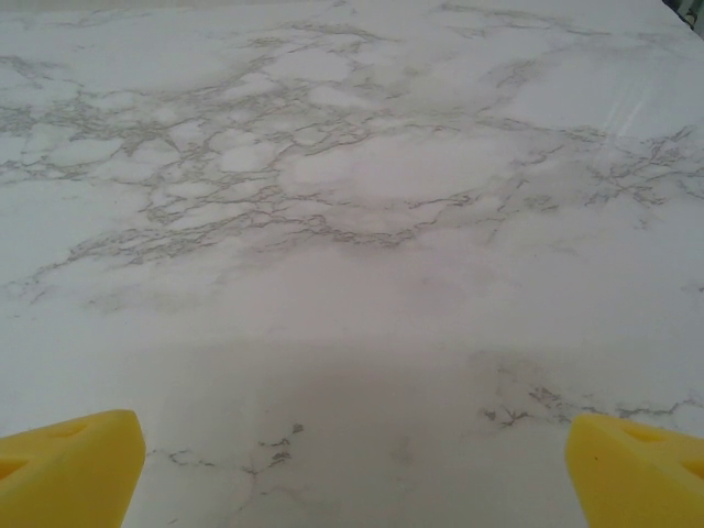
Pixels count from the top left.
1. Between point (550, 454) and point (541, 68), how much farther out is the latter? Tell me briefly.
Approximately 14.3 cm.
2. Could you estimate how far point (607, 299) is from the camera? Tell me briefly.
Maybe 17.6 cm.
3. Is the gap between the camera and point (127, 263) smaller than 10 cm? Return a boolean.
False
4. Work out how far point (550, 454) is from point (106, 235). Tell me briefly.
Close to 20.7 cm.
